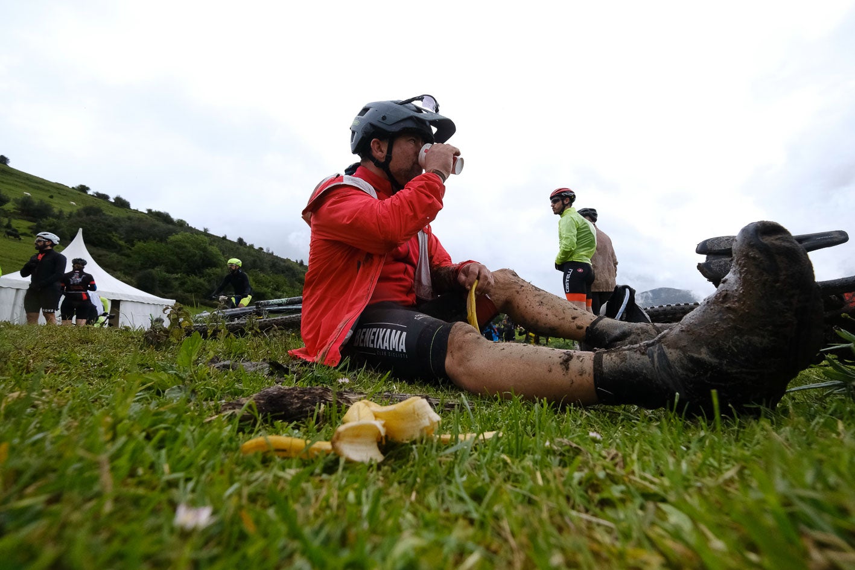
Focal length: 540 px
Relative to the camera, the spot at (726,321) sits at a depth of 28.8 inches.
From the viewpoint of this photo, the black cycling helmet near (399,121) is 54.9 inches away.
The distance from the camera to the spot at (738,402) is 29.1 inches.
In the real scene, the black cycling helmet near (399,121) and the spot at (726,321) are separated by 37.2 inches, point to point.
The spot at (775,344) sits 27.7 inches from the camera.
Measured from the camera, the spot at (769,374) is 28.1 inches away.
The distance of the spot at (738,402) from the spot at (775,344) is about 3.7 inches.
